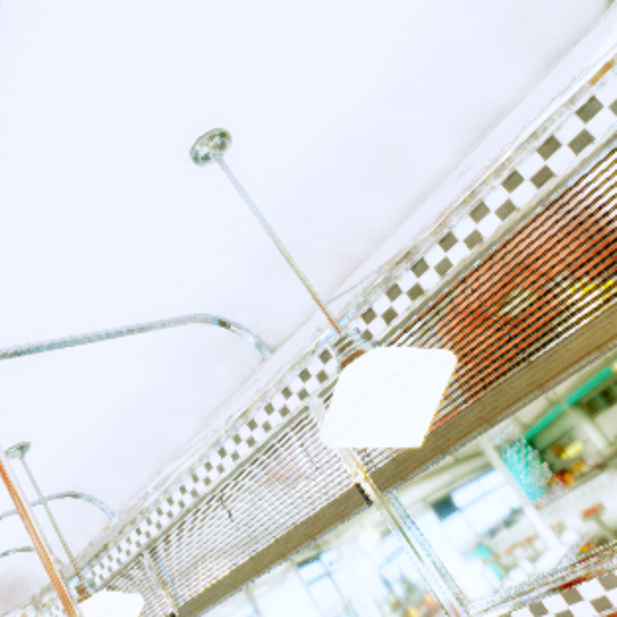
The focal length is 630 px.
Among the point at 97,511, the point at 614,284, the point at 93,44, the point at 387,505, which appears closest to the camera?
the point at 93,44

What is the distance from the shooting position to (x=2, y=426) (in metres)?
2.77

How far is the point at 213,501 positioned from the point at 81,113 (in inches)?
109

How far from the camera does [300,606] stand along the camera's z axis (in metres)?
3.45

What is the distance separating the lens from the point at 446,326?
265cm

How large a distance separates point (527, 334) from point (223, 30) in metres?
1.60

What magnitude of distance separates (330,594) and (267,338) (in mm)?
1429

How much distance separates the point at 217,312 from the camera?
3057mm

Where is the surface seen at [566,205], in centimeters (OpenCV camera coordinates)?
(93, -36, 239)

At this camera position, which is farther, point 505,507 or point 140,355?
point 140,355

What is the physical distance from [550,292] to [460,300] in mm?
387

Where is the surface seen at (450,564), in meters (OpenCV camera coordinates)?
(0.64, 1.17, 2.84)

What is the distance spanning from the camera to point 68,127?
5.21 ft

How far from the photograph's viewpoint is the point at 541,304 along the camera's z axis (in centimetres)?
248

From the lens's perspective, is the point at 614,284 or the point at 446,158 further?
the point at 446,158

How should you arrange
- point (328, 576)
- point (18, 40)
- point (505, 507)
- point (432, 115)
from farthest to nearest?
point (328, 576), point (505, 507), point (432, 115), point (18, 40)

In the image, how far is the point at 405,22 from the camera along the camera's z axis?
2084mm

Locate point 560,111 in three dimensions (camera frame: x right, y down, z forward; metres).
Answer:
(0.85, -0.66, 2.25)

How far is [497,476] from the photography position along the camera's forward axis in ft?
8.73

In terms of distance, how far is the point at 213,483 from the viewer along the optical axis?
367 cm

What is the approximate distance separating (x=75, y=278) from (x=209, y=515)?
7.16 feet

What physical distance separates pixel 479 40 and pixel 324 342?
4.61 feet

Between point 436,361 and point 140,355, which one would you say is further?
point 140,355
